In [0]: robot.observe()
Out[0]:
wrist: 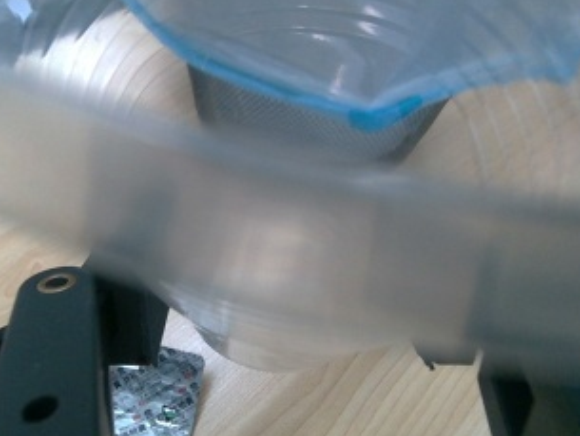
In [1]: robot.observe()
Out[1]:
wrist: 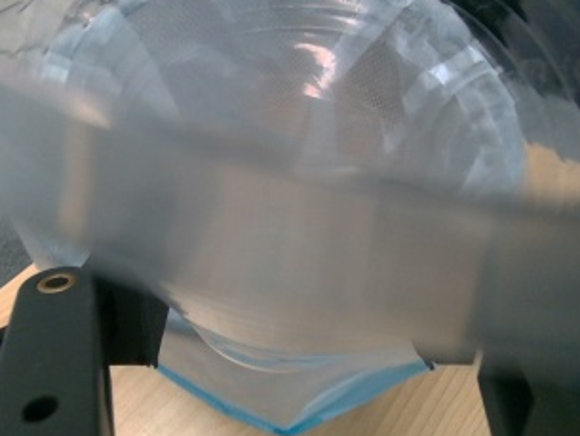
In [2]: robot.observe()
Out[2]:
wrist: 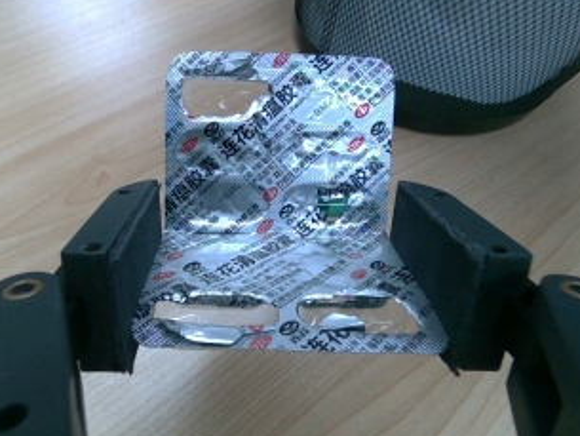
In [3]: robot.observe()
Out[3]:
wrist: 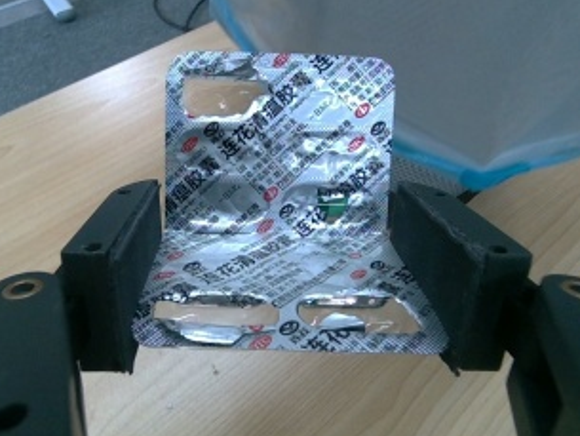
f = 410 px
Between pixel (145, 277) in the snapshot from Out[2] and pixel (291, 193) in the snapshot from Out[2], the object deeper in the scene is pixel (291, 193) in the snapshot from Out[2].
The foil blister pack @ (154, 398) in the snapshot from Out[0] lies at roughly 221 mm from the camera.
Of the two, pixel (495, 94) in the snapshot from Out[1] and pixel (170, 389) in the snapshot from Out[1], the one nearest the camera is pixel (495, 94) in the snapshot from Out[1].
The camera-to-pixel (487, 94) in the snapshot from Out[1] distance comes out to 206 mm.
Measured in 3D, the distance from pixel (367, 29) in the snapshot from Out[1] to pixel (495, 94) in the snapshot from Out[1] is 89 mm.
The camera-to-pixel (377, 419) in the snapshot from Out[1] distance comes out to 368 mm.
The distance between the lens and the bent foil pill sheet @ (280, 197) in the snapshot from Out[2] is 131 mm.
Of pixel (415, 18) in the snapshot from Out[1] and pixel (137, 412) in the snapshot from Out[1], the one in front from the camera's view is pixel (415, 18) in the snapshot from Out[1].
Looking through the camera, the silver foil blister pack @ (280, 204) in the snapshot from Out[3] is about 132 mm away.
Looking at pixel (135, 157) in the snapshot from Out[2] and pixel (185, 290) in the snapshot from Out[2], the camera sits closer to pixel (185, 290) in the snapshot from Out[2].
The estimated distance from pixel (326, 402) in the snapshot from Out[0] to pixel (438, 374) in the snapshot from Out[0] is 71 mm.
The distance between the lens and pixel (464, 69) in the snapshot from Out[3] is 171 mm.
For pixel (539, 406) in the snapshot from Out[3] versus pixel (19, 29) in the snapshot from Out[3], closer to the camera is pixel (539, 406) in the snapshot from Out[3].
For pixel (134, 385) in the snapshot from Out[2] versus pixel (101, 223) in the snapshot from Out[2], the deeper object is pixel (134, 385) in the snapshot from Out[2].
